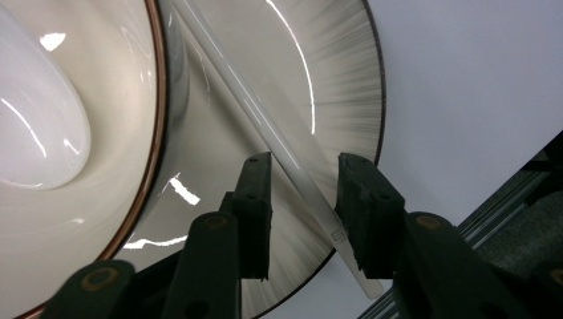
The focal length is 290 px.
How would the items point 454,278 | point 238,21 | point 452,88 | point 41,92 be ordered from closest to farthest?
point 454,278 → point 41,92 → point 238,21 → point 452,88

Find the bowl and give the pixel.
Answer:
(100, 165)

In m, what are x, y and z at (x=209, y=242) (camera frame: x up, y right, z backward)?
(-0.018, -0.015, -0.061)

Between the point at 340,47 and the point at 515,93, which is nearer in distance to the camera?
the point at 340,47

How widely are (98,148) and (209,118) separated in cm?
4.3

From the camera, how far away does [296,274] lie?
11.8 centimetres

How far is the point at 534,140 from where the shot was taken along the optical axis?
15.2 centimetres

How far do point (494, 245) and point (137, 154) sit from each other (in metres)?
1.153

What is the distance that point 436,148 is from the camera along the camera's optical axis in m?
0.146

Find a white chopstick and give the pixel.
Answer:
(266,126)

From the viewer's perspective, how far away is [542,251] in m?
0.965

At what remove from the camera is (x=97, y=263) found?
0.056 meters

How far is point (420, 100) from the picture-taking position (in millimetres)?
141

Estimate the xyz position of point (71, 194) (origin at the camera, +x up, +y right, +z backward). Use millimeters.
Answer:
(-13, -78, -107)

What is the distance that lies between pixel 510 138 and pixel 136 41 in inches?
7.08

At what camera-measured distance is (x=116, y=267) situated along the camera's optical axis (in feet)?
0.180

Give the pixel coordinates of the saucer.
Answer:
(345, 100)

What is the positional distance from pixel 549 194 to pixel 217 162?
1187mm

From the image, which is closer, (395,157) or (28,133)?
(28,133)

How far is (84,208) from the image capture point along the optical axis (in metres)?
0.109
